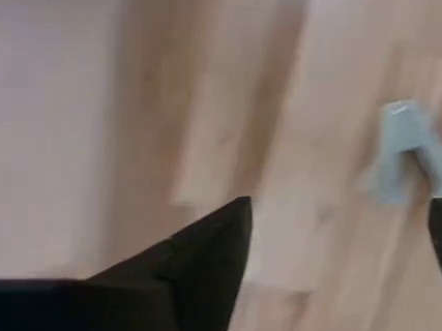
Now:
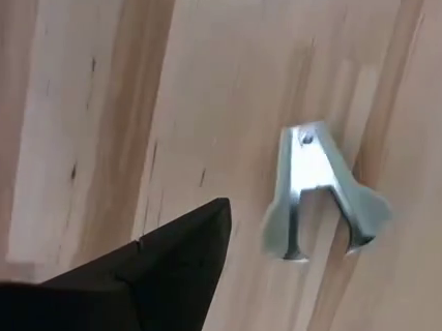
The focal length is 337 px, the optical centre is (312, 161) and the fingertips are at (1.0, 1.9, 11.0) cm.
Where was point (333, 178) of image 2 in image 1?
[423, 141]
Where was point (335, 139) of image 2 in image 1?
[422, 112]
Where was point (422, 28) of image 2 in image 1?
out of view
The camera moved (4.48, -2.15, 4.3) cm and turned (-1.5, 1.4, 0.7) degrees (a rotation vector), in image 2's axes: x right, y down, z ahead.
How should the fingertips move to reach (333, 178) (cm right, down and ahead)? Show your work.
In image 1: (423, 141)
Lens distortion: small
Without the rotation = (423, 141) rotated by (1.5, -1.4, -0.7) degrees = (414, 131)
Parallax in x = 414 - 333 = 81 px
Pixels from centre = 414 - 312 = 102 px
Depth = (focal length * move right - pixels from centre * move ahead) / parallax = (337 * 4.48 - 102 * 4.3) / 81 = (1509.76 - 438.6) / 81 = 1071.16 / 81 = 13.2 cm
Right of the camera = (x - centre x) * depth / focal length = (333 - 312) * 13.2 / 337 = 0.8 cm
Down from the camera = (y - centre y) * depth / focal length = (178 - 161) * 13.2 / 337 = 0.7 cm
Offset = (right, down, depth) - fingertips = (0.8, 0.7, 13.2) - (1.0, 1.9, 11.0) = (-0.2, -1.2, 2.2) cm
Between the fingers? no
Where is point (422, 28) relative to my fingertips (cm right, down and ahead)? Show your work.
In image 1: out of view, so can't triangulate
Estimated depth: about 14.9 cm
Right of the camera = (x - centre x) * depth / focal length = (422 - 312) * 14.9 / 337 = 4.9 cm
Down from the camera = (y - centre y) * depth / focal length = (28 - 161) * 14.9 / 337 = -5.9 cm
Offset = (right, down, depth) - fingertips = (4.9, -5.9, 14.9) - (1.0, 1.9, 11.0) = (3.9, -7.8, 3.9) cm
Between the fingers? no
